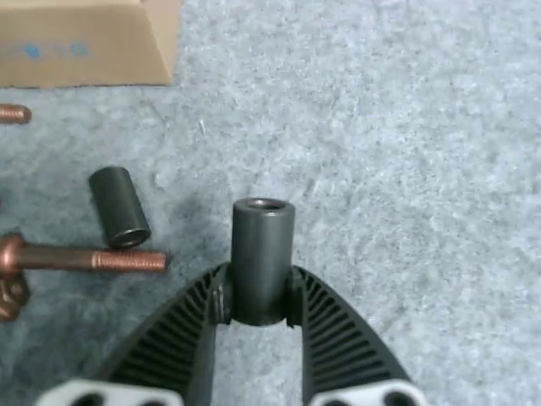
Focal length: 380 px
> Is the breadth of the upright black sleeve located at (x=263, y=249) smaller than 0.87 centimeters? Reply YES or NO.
NO
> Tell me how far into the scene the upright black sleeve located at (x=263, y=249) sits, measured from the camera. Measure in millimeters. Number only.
113
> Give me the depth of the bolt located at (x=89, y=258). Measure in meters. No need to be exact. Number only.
0.16
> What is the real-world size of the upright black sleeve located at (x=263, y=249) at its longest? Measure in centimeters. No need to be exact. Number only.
4
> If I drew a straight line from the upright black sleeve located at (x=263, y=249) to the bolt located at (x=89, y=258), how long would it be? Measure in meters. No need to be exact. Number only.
0.09
